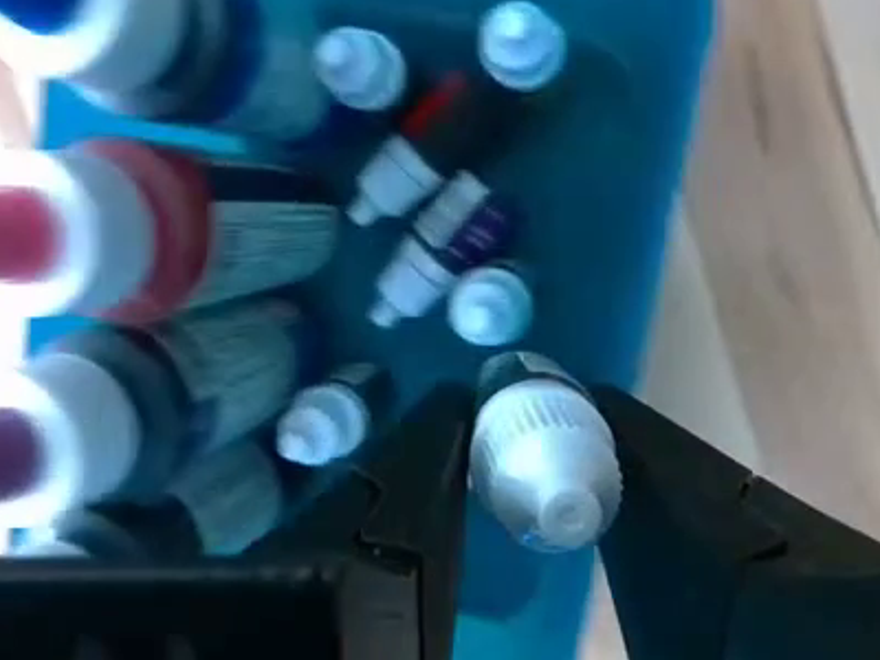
On the wrist cam picture, the food coloring bottles near (476, 232) is away from where the fingers aim, vertically, by 1.1 cm up.
The forward distance from the fingertips along the approach axis to the food coloring bottles near (476, 232) is 7.3 cm.
Horizontally, the food coloring bottles near (476, 232) is offset from the gripper to the left.
